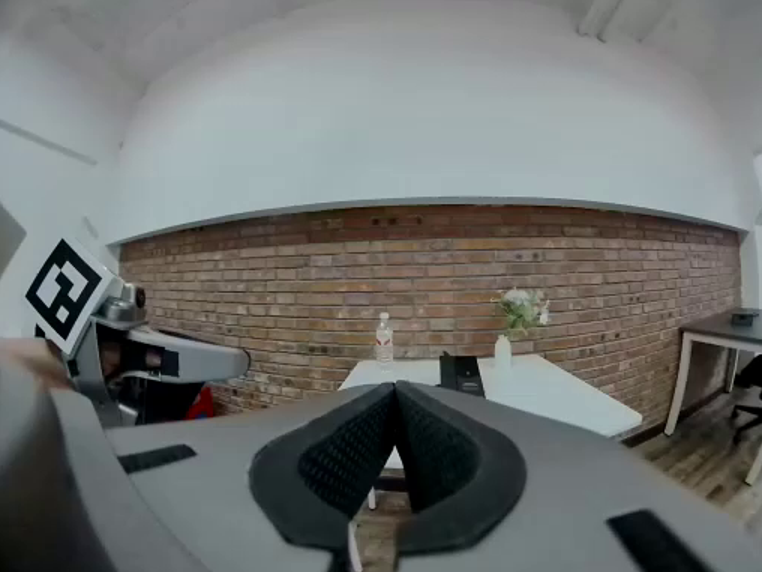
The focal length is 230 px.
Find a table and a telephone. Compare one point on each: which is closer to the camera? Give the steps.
Table: pixel (560, 395), depth ≈ 53.2 cm
Telephone: pixel (459, 374), depth ≈ 62.2 cm
Depths: 53.2 < 62.2
Closer: table
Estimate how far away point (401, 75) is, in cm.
90.8
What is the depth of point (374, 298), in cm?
100.1
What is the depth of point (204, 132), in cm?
100.3
